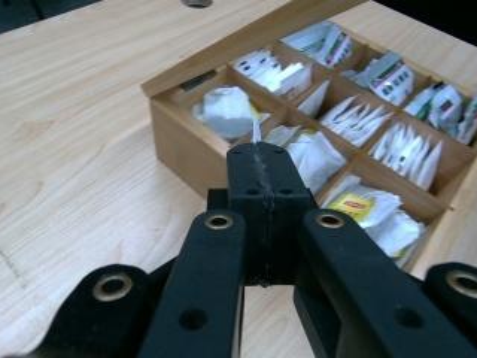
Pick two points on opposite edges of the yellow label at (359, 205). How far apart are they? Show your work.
Real size ≈ 2.3 cm
Opposite edges: (340, 197), (370, 211)
Size in the image = √((370 − 340)² + (211 − 197)²) = 33 px
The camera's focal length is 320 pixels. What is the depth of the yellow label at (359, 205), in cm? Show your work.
Depth = focal length × real size ÷ size in the image = 320 × 2.3 ÷ 33 = 22.3 cm
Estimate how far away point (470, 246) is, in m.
0.285
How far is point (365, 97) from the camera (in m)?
0.283
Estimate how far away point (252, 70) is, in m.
0.308
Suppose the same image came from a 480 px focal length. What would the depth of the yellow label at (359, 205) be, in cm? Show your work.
Depth = focal length × real size ÷ size in the image = 480 × 2.3 ÷ 33 = 33.5 cm
